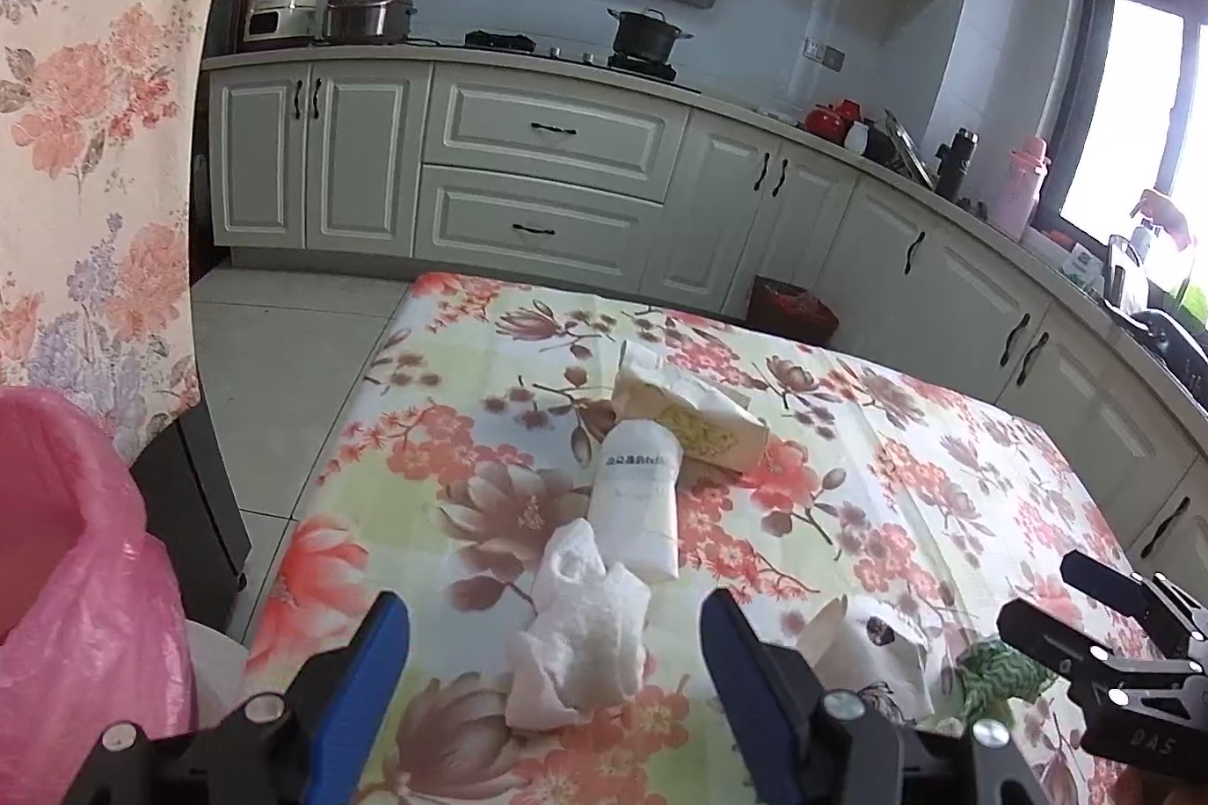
width of the crumpled tissue @ [584, 634] in scene ... 0.038m
